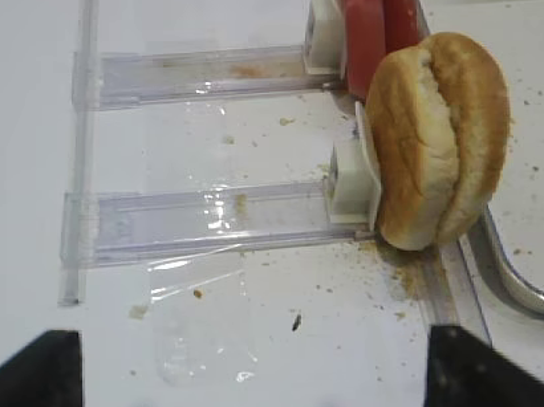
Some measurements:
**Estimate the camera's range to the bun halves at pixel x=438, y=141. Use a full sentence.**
The camera's distance to the bun halves at pixel x=438, y=141 comes out to 9.8 inches.

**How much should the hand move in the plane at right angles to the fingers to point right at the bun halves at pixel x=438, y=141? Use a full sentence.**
Aligning the claw with the bun halves at pixel x=438, y=141 in the tool frame takes 2.8 inches to the right and 0.3 inches up.

